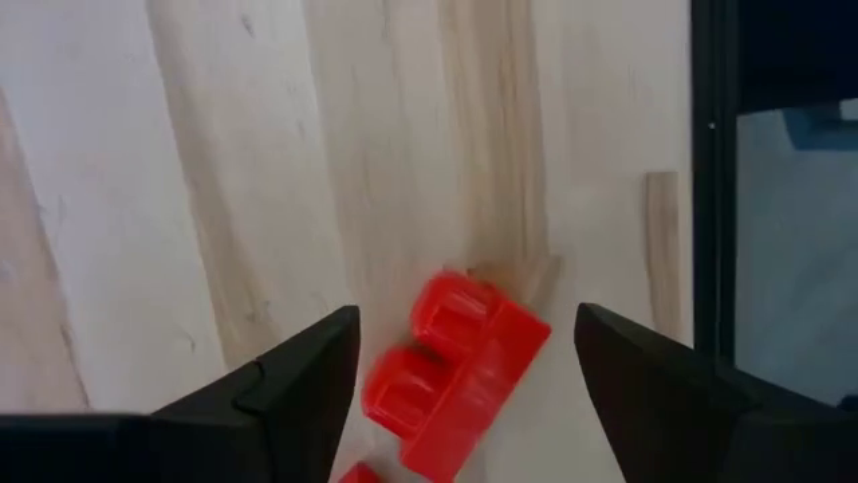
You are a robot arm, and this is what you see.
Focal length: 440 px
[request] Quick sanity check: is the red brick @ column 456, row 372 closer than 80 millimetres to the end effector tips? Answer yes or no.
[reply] Yes
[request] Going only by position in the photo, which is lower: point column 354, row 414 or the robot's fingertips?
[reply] Point column 354, row 414
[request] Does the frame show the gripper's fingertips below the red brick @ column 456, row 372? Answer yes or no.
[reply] No
